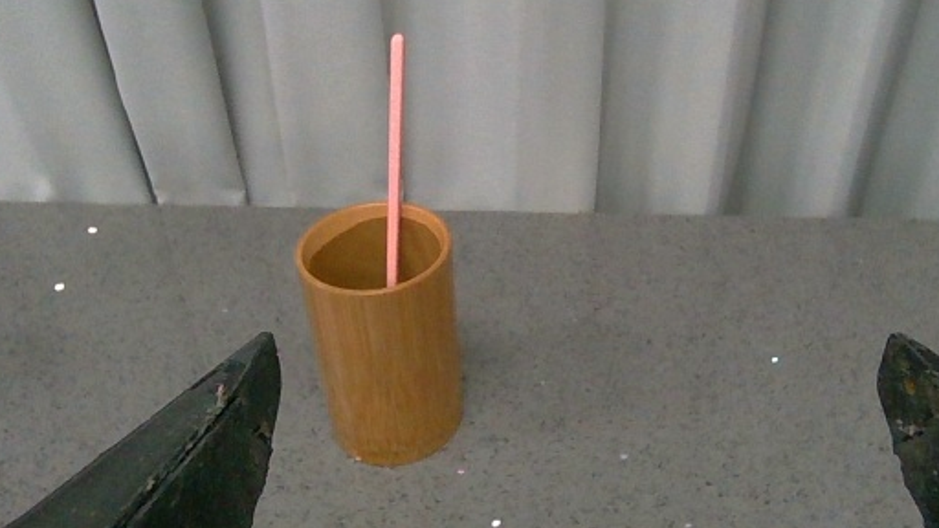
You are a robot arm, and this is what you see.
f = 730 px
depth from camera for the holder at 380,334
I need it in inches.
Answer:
14.3 inches
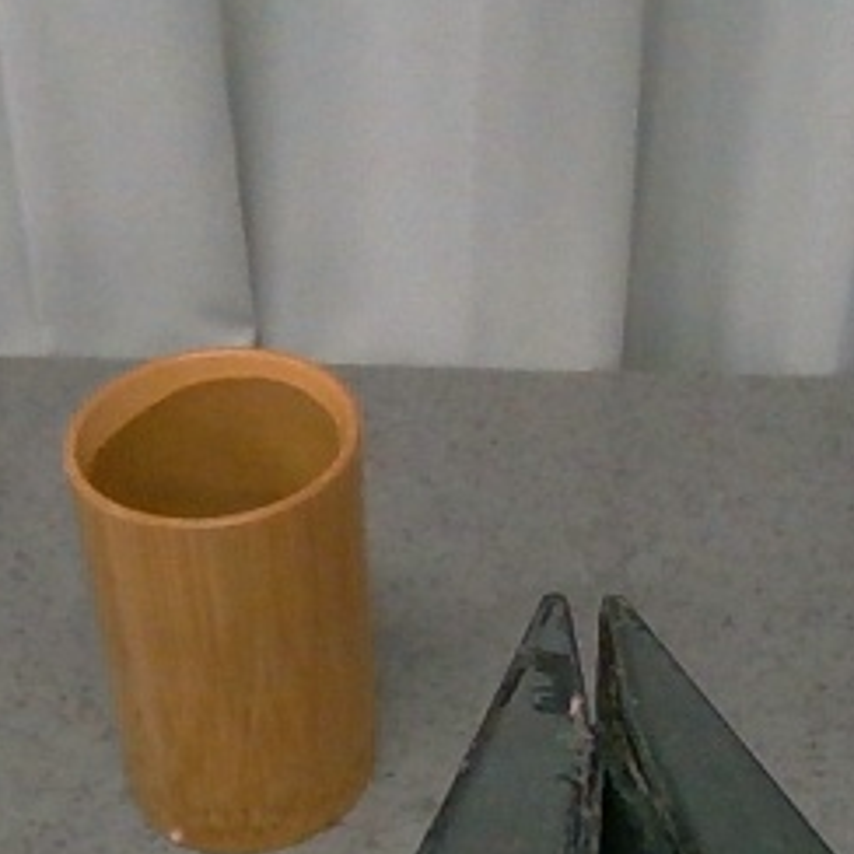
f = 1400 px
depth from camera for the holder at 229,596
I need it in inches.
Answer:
14.2 inches
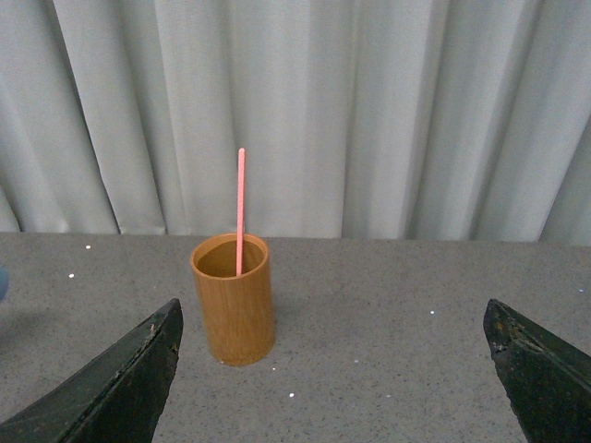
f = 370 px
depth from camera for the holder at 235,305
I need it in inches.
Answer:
14.5 inches
